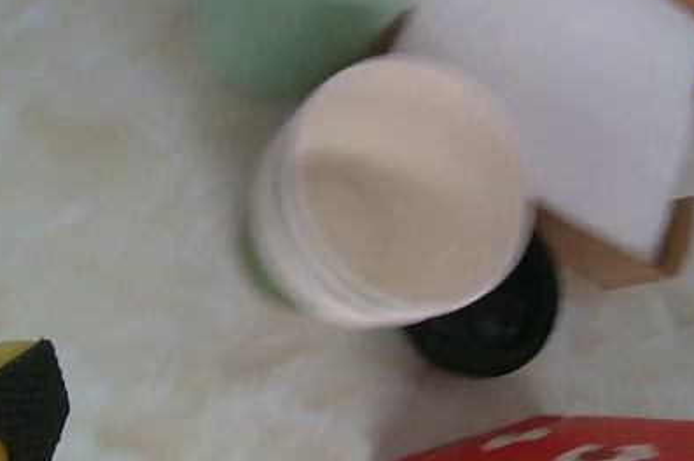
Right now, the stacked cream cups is 22.1 cm from the gripper tips.
